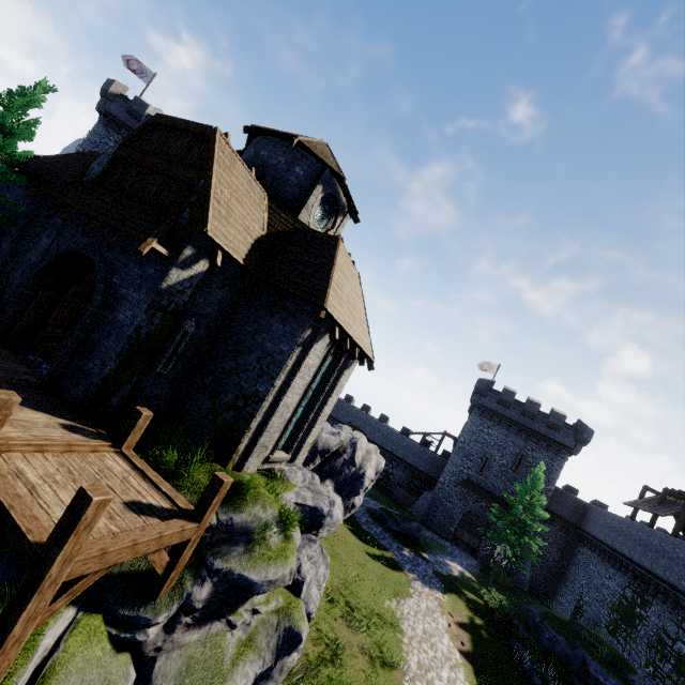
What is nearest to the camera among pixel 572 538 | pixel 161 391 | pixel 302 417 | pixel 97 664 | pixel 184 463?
pixel 97 664

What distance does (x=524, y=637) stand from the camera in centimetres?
1984

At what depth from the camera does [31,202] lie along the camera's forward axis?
17734 millimetres

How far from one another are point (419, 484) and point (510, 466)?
10.8 metres

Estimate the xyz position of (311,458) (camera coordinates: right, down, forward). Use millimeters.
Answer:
(-1417, 5396, 15914)

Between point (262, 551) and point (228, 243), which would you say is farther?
point (228, 243)

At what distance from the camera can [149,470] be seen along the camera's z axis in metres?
8.35

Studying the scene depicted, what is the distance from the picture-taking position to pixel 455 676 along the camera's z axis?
46.7 feet

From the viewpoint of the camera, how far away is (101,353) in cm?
917

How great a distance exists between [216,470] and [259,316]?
16.4 feet

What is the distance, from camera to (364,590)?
16422 mm

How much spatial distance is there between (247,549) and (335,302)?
24.8 ft

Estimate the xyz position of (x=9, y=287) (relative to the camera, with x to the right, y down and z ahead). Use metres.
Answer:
(-10.98, -1.82, 11.28)

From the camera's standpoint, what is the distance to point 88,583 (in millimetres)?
5496

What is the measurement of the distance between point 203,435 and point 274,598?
5.11m

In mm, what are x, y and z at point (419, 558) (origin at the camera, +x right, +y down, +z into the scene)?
(5586, 15742, 25000)

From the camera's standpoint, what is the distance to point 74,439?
7742 mm

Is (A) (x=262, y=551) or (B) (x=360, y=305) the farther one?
(B) (x=360, y=305)

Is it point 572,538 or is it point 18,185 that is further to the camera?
point 572,538

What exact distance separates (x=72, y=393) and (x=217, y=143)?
8212 millimetres

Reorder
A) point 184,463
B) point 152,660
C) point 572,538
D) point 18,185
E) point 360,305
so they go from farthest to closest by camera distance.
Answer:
point 572,538, point 18,185, point 360,305, point 184,463, point 152,660

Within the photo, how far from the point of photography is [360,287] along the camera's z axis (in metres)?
16.0

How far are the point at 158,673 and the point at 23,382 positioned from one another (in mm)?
7645
